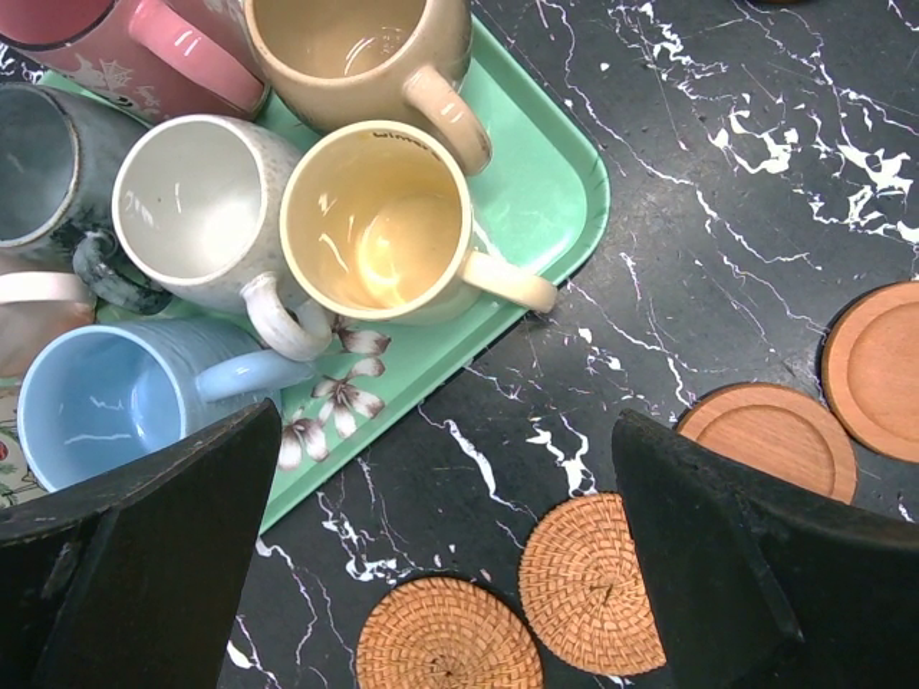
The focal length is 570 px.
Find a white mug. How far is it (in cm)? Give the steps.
Location: (198, 185)
Edges: (197, 303), (288, 142)
Size in the image = √((288 − 197)² + (303 − 142)²) = 185 px
Actual size ≈ 8.8 cm
Depth = focal length × actual size ÷ size in the image = 570 × 8.8 ÷ 185 = 27.1 cm
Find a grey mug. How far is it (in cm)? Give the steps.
Location: (65, 142)
Edges: (85, 98), (85, 282)
Size in the image = 282 − 98 = 184 px
Actual size ≈ 9.2 cm
Depth = focal length × actual size ÷ size in the image = 570 × 9.2 ÷ 184 = 28.5 cm
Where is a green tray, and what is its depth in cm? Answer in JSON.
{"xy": [540, 197], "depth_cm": 30.8}
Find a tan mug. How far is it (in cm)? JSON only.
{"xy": [346, 61], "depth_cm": 31.0}
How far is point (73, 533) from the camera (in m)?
0.07
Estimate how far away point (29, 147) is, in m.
0.29
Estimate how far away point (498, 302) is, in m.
0.31
